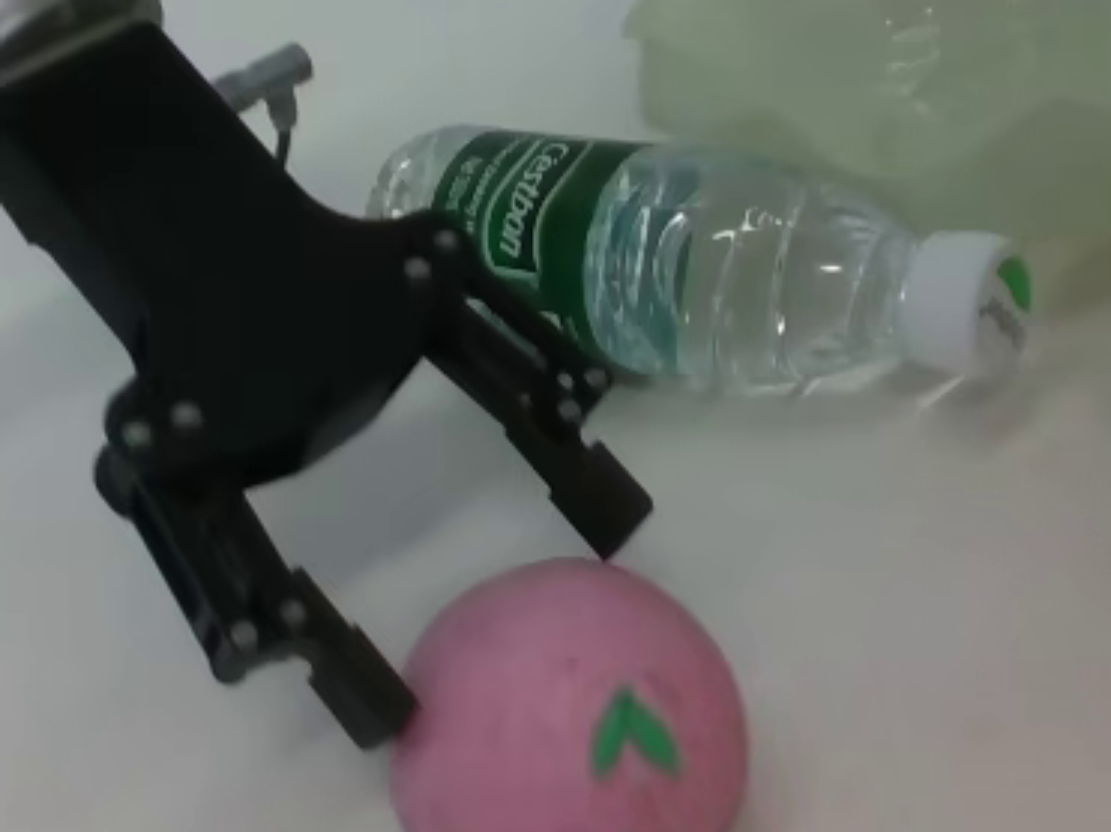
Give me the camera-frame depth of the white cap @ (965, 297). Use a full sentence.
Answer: From the viewpoint of this photo, the white cap @ (965, 297) is 402 millimetres away.
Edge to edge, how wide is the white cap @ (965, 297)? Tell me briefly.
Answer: The breadth of the white cap @ (965, 297) is about 29 millimetres.
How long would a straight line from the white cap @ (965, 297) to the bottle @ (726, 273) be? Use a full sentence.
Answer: The 3D distance between the white cap @ (965, 297) and the bottle @ (726, 273) comes to 59 millimetres.
